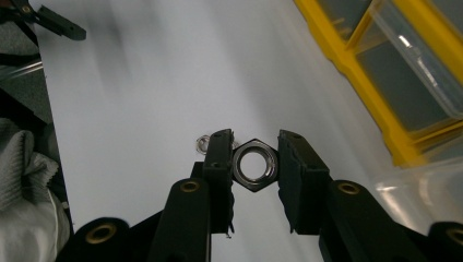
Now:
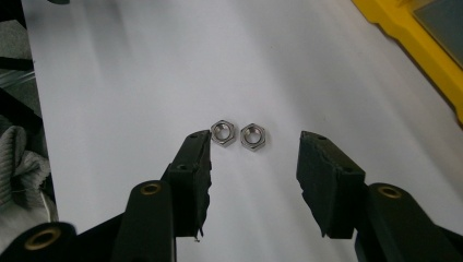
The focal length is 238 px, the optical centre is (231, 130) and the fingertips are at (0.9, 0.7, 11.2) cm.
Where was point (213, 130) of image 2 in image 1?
[198, 143]
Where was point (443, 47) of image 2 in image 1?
[375, 86]
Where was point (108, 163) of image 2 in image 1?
[112, 167]
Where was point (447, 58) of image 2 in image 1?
[376, 94]
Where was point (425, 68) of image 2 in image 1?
[363, 100]
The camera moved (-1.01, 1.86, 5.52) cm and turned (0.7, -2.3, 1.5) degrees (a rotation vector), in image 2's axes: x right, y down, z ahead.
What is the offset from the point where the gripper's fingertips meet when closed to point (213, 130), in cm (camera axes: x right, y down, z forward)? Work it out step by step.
Match in image 1: (198, 143)
Lens distortion: small
Corrected for the turn = (198, 143) rotated by (-0.7, 2.3, -1.5) degrees = (208, 147)
Shift in y = 147 - 130 = 17 px
Pixels from centre = 147 - 130 = 17 px
Depth = (focal length · move down - pixels from centre · move ahead) / shift = (238 · 1.86 - 17 · 5.52) / 17 = (442.68 - 93.84) / 17 = 348.84 / 17 = 20.5 cm
Right of the camera = (x - centre x) · depth / focal length = (213 - 231) · 20.5 / 238 = -1.6 cm
Down from the camera = (y - centre y) · depth / focal length = (130 - 130) · 20.5 / 238 = 0.0 cm
From the fingertips = (right, down, depth) - fingertips = (-1.6, 0.0, 20.5) - (0.9, 0.7, 11.2) = (-2.5, -0.7, 9.3) cm
Between the fingers? no
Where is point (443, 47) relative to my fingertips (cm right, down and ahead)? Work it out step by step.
Match in image 1: (375, 86)
Lens distortion: small
Corrected for the turn = (375, 86) rotated by (-0.7, 2.3, -1.5) degrees = (387, 84)
Shift in x = 387 - 443 = -56 px
Pixels from centre = 387 - 231 = 156 px
Depth = (focal length · move right - pixels from centre · move ahead) / shift = (238 · (-1.01) - 156 · 5.52) / (-56) = (-240.38 - 861.12) / (-56) = -1101.5 / (-56) = 19.7 cm
Right of the camera ≈ 17.8 cm
Down from the camera ≈ -6.9 cm
From the fingertips = (right, down, depth) - fingertips = (17.8, -6.9, 19.7) - (0.9, 0.7, 11.2) = (16.9, -7.6, 8.5) cm
Between the fingers? no
